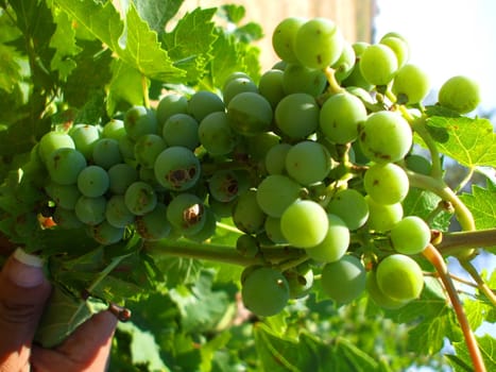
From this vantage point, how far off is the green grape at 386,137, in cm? 26.8 cm
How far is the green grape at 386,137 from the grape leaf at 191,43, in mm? 116 mm
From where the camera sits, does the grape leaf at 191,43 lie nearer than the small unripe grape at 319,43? Nope
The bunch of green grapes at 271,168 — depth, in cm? 28.2 cm
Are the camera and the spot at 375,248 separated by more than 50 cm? Nope
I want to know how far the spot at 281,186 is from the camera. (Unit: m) 0.273 m
